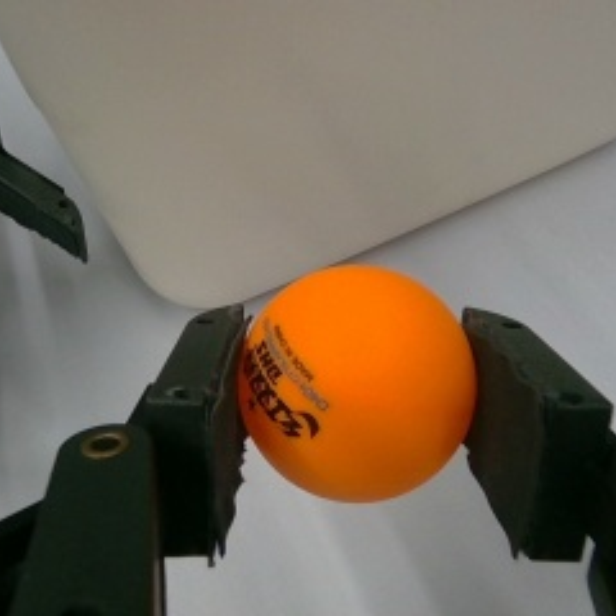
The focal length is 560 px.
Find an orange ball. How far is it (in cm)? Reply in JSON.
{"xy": [355, 378], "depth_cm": 6.9}
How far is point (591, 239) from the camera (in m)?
0.234
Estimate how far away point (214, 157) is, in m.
0.158
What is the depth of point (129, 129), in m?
0.142
